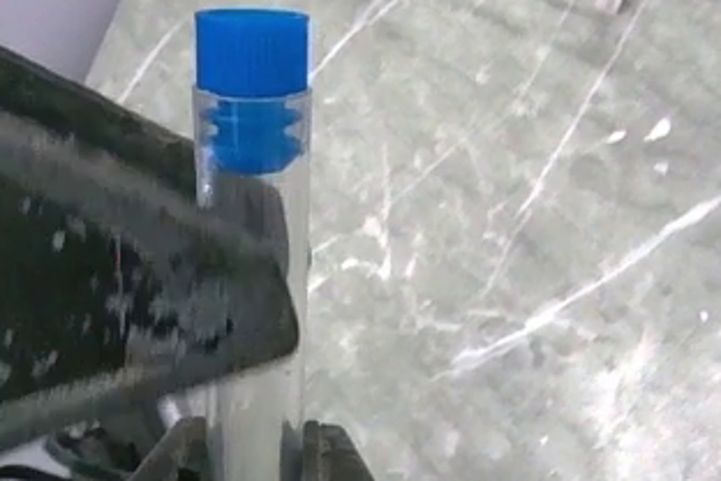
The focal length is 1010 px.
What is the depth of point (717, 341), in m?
0.237
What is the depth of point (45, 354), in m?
0.105
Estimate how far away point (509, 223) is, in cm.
29.3
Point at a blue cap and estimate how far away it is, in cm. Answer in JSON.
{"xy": [255, 72], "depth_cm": 10.7}
